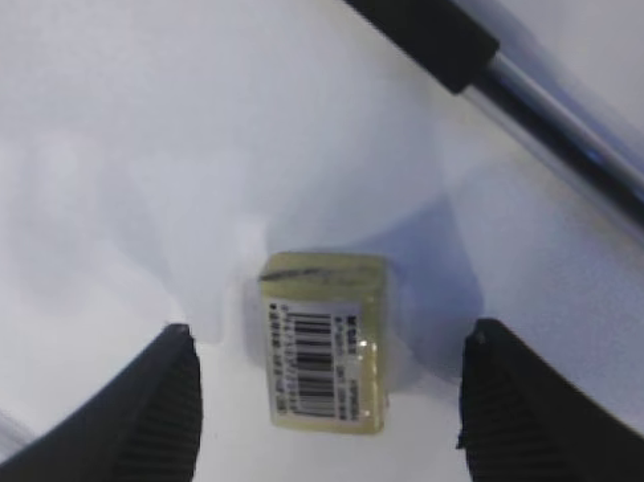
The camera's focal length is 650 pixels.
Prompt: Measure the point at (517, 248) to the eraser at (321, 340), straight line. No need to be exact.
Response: 39 millimeters

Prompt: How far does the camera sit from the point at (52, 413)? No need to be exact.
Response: 159 millimeters

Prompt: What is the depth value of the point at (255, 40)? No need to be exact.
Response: 110 millimeters

